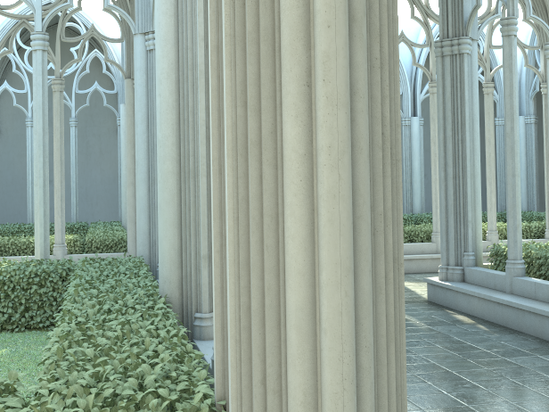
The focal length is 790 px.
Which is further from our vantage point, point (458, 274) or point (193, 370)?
point (458, 274)

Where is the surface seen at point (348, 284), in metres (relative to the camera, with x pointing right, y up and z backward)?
(0.26, -0.27, -2.81)

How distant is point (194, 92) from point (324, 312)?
404 centimetres

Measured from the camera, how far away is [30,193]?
923 inches

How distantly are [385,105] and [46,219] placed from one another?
8765mm

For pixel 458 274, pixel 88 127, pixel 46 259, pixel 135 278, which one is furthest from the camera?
pixel 88 127

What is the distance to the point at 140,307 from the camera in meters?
6.14

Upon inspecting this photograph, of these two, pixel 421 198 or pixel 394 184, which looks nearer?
pixel 394 184

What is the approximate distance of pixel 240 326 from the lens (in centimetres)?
301

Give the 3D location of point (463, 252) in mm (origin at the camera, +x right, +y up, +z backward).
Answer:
(2867, -704, -12083)

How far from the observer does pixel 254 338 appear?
117 inches

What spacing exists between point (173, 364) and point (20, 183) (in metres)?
24.7

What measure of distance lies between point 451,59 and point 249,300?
32.4 ft

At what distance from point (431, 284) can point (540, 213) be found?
13.0 metres

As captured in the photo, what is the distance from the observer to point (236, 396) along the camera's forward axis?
302cm

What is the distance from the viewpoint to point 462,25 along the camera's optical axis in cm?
1202

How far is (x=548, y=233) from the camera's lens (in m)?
17.7

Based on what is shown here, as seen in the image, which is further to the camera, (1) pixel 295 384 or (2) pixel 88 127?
(2) pixel 88 127

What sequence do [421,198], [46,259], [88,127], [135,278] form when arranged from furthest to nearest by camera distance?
[88,127] > [421,198] > [46,259] > [135,278]

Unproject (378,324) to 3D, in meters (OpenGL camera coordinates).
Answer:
(0.39, -0.45, -3.03)

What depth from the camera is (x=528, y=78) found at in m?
26.1

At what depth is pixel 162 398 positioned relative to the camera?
12.6 feet

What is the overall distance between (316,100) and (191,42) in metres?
3.96
